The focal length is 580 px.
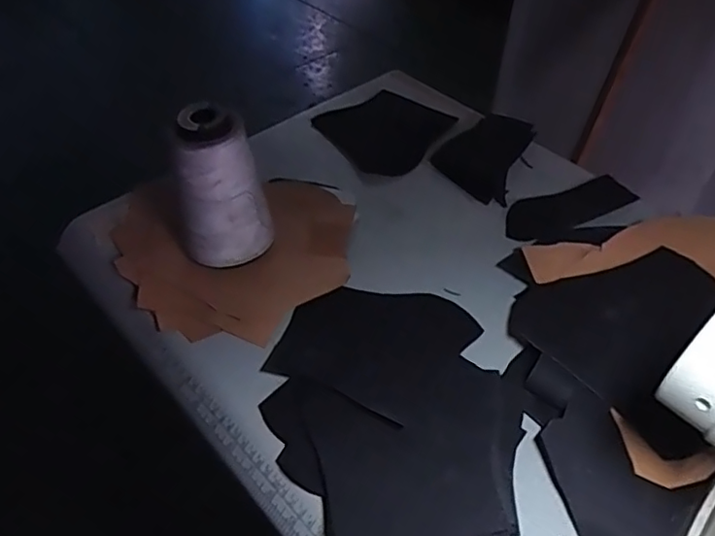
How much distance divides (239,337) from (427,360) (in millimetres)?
165

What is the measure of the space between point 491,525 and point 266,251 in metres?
0.309

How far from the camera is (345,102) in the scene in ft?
2.562

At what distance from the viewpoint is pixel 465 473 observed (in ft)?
1.349

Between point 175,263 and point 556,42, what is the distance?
0.962 meters

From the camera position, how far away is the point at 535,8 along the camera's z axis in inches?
46.36

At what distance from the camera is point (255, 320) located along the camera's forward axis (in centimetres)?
51.8

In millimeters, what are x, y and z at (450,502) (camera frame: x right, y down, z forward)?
(64, 161, 400)

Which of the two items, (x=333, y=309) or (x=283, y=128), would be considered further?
(x=283, y=128)

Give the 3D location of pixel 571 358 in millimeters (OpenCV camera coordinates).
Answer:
(169, 72, 460)

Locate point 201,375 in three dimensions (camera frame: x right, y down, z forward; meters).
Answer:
(-0.130, 0.090, 0.488)

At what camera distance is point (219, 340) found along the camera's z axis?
0.508 m

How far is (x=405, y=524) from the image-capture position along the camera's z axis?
1.288 ft

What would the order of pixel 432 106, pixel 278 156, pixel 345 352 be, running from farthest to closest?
pixel 432 106 → pixel 278 156 → pixel 345 352

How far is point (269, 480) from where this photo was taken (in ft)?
1.410

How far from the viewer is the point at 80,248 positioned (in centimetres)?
56.1

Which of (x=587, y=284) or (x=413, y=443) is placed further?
(x=587, y=284)

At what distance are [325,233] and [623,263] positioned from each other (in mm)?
280

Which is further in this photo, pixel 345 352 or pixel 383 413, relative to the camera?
pixel 345 352

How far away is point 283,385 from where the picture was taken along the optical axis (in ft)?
1.548

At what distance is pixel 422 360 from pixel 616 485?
16.5 cm

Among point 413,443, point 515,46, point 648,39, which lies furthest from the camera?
point 515,46

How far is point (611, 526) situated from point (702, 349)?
7.46 inches
